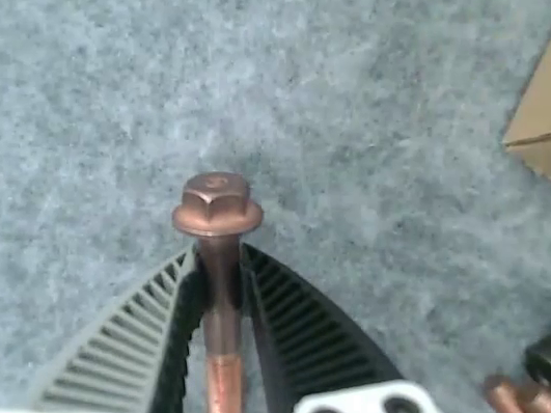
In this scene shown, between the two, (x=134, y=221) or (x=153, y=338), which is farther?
(x=134, y=221)

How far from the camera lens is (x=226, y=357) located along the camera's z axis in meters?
0.119

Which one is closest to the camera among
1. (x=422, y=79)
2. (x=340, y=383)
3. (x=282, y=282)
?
(x=340, y=383)

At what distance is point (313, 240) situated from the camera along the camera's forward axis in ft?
0.440

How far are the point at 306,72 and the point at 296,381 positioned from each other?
0.283 feet

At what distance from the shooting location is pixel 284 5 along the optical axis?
5.27 inches

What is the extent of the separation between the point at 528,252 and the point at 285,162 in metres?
0.077

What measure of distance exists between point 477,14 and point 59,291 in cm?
14.4

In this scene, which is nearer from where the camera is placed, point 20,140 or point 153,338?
point 153,338

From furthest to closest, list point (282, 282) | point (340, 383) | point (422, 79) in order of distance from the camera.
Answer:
1. point (422, 79)
2. point (282, 282)
3. point (340, 383)

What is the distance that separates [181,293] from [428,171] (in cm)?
8.0

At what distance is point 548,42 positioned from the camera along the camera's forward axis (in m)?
0.144

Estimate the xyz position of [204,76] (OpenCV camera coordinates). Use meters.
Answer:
(-0.020, -0.036, 0.131)

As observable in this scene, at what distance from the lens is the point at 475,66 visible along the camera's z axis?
141mm

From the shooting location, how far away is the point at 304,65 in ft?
0.440

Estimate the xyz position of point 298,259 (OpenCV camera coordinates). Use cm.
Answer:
(0.6, 1.5, 13.3)

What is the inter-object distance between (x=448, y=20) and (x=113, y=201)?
4.33 inches

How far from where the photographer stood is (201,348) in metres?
0.127

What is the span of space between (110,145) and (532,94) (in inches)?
4.79

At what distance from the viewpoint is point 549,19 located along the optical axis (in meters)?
0.144

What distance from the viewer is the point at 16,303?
4.90 inches

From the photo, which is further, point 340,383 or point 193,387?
point 193,387

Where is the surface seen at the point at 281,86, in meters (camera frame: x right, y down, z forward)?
(0.002, -0.034, 0.133)
